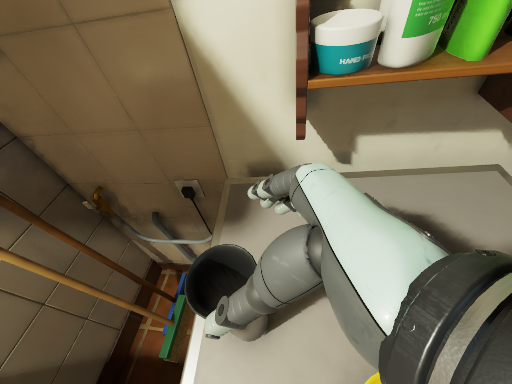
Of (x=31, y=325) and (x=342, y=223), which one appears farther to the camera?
(x=31, y=325)

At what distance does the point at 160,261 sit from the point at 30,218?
740 millimetres

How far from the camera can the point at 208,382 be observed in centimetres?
29.3

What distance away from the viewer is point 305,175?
127 mm

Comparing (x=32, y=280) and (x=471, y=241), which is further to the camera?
(x=32, y=280)

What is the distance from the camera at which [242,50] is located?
0.412m

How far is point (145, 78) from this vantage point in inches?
18.53

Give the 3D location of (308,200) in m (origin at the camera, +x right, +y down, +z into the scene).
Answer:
(0.027, 0.004, 0.113)

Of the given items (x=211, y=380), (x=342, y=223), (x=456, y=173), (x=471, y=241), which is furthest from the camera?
(x=456, y=173)

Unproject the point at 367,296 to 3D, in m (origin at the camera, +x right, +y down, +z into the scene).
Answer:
(0.034, 0.032, 0.067)

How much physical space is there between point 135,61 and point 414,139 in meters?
0.624

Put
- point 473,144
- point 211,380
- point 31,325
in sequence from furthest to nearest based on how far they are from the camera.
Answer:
point 31,325 → point 473,144 → point 211,380

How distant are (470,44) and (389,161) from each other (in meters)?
0.322

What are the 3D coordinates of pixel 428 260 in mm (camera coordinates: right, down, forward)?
(53, 21, 68)

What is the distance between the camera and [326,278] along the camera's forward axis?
0.083 metres

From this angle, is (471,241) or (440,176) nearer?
(471,241)

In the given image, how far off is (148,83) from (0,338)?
0.808m

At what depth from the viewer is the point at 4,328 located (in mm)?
623

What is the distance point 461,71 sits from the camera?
0.874 feet

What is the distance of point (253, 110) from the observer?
50.1 cm

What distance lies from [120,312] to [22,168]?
2.408ft

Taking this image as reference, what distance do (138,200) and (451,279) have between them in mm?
909

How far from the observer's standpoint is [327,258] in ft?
0.273
